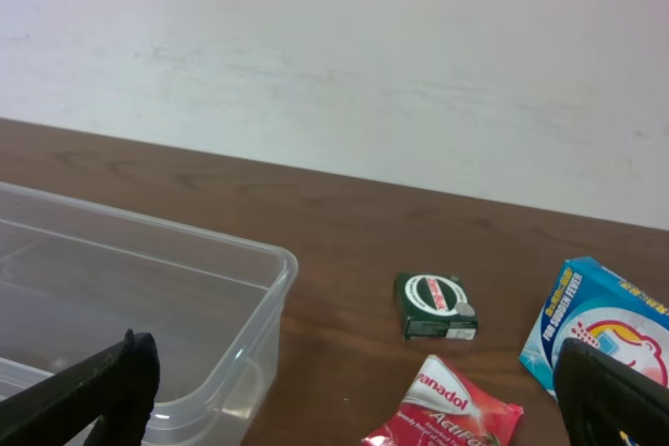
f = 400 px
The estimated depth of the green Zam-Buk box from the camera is 33.7 centimetres.
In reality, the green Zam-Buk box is 6.2 centimetres wide.
